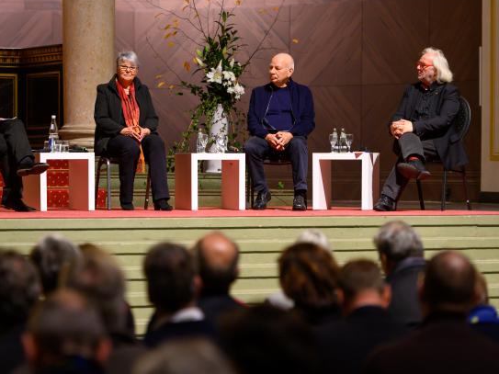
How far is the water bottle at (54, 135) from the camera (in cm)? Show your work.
Opposite edges: (53, 114), (53, 151)
Actual span ~ 28.2 cm
Span in pixels = 151 - 114 = 37 px
Focal length ~ 1750 px
Distance = focal length * actual span / span in pixels = 1750 * 28.2 / 37 = 1333.8 cm
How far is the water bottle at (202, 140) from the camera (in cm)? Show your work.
Opposite edges: (202, 129), (198, 152)
Actual span ~ 18.7 cm
Span in pixels = sqrt((202 - 198)**2 + (152 - 129)**2) = 23 px
Distance = focal length * actual span / span in pixels = 1750 * 18.7 / 23 = 1422.8 cm
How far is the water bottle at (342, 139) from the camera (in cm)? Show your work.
Opposite edges: (343, 127), (343, 152)
Actual span ~ 19.2 cm
Span in pixels = 152 - 127 = 25 px
Distance = focal length * actual span / span in pixels = 1750 * 19.2 / 25 = 1344.0 cm
